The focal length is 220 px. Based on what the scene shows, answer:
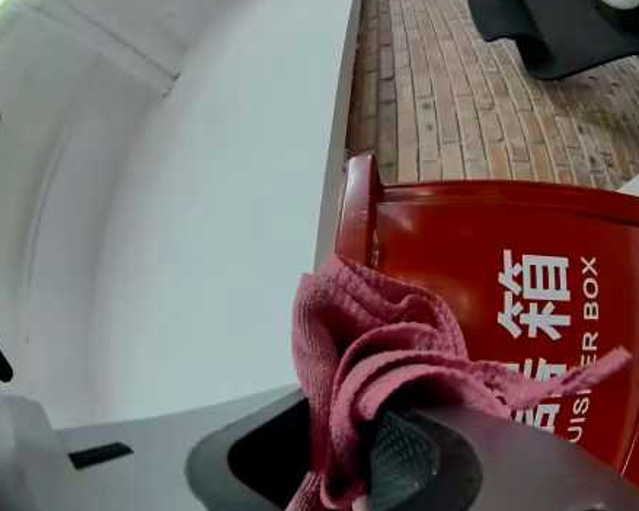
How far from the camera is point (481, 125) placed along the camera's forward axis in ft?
1.49

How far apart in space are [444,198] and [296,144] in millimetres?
489

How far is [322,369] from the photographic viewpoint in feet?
0.29

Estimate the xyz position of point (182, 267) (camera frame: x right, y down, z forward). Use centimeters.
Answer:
(-41.9, 3.0, 62.3)

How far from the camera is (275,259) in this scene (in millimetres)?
470

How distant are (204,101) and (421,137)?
0.93 metres

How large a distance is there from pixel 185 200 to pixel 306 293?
0.78m

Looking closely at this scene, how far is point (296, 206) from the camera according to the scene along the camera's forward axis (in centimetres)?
47.7

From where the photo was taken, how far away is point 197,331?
0.54 meters

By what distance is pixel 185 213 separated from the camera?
675 millimetres

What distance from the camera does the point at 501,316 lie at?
0.09 m

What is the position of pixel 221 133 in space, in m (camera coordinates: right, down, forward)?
(-0.338, -0.421, 0.686)

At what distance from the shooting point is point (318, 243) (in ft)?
1.46

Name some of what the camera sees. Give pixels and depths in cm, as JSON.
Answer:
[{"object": "cloth", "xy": [370, 347], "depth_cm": 9.1}]

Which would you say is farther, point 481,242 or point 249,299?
point 249,299

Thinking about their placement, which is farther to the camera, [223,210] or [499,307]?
[223,210]

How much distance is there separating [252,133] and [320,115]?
8.85 inches

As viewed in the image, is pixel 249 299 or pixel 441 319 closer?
pixel 441 319
